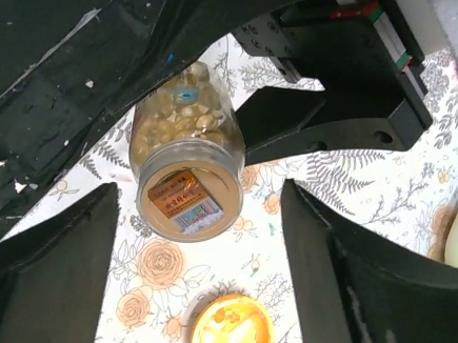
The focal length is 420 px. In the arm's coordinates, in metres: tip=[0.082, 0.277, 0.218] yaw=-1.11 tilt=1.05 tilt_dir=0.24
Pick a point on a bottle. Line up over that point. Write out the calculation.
Bottle: pixel (187, 145)
Where the gripper would land: (199, 192)
Offset right in the picture ≈ -0.004 m
Offset up in the picture ≈ 0.017 m
Picture right, in the arm's axes = (cos(yaw), sin(yaw)) = (cos(-1.11), sin(-1.11)) = (0.445, -0.896)
Picture up, in the arm's axes = (-sin(yaw), cos(yaw)) = (0.896, 0.445)
Move = offset right × picture right + offset up × picture up = -0.004 × (0.445, -0.896) + 0.017 × (0.896, 0.445) = (0.013, 0.011) m
New position = tip + move = (0.082, 0.277) + (0.013, 0.011) = (0.095, 0.288) m
Length of the move = √(0.013² + 0.011²) = 0.017 m
Lined up before moving (within 0.02 m)? 0.017 < 0.02, so yes
